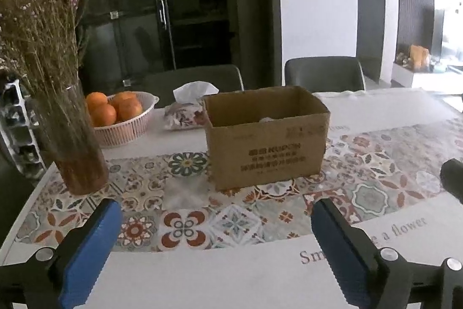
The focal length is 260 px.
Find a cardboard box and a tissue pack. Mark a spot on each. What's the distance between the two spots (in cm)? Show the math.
Cardboard box: pixel (267, 136), depth: about 46.2 cm
Tissue pack: pixel (186, 112), depth: about 73.8 cm
Difference in the image plane: about 18.6 cm
Depth difference = 73.8 - 46.2 = 27.6 cm
Straight-line distance = sqrt(difference in the image plane^2 + depth difference^2) = sqrt(18.6^2 + 27.6^2) = 33.3 cm
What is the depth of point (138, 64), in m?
1.742
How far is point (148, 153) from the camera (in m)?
0.664
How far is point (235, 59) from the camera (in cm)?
189.4
